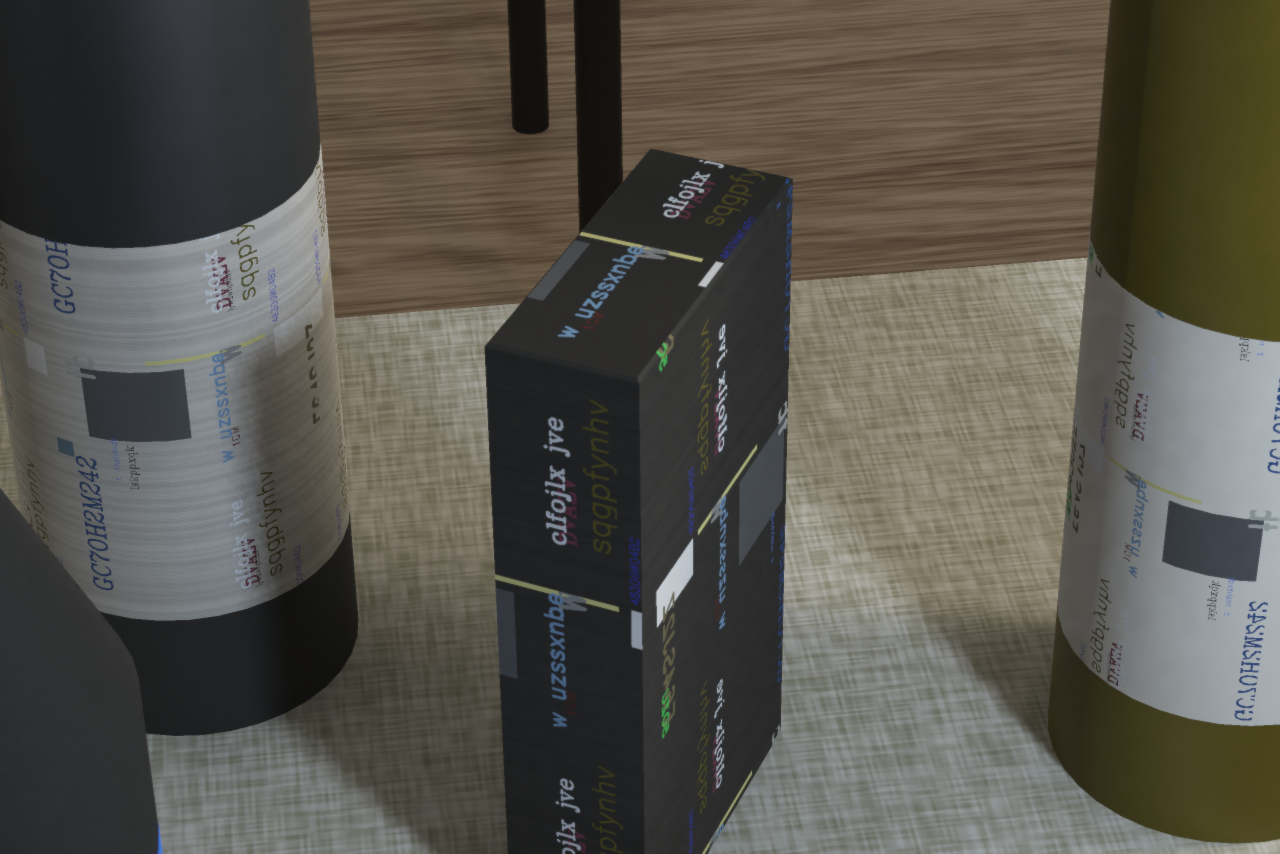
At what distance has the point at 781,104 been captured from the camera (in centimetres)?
235.3

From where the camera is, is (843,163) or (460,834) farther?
(843,163)

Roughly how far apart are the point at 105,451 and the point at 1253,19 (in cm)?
30.6

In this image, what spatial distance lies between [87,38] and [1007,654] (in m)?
0.312

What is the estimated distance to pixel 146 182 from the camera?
2.415 feet

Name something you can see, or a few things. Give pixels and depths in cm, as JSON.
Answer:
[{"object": "box", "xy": [644, 514], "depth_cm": 68.8}]

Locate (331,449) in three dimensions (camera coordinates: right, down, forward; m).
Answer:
(-0.082, 0.006, 0.820)

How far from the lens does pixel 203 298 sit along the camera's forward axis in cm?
75.9

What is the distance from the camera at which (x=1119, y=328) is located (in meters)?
0.734

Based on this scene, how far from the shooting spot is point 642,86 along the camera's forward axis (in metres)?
2.378

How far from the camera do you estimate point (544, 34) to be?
228.0 centimetres

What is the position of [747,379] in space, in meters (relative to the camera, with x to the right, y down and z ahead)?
(0.026, -0.011, 0.736)

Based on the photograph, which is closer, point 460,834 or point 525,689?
point 525,689

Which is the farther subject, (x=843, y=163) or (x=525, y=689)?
(x=843, y=163)

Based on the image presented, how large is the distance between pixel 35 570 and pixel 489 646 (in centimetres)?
33.4

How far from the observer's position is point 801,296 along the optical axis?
1.010 m

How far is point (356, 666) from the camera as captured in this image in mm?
859

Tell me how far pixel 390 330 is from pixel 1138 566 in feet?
1.040
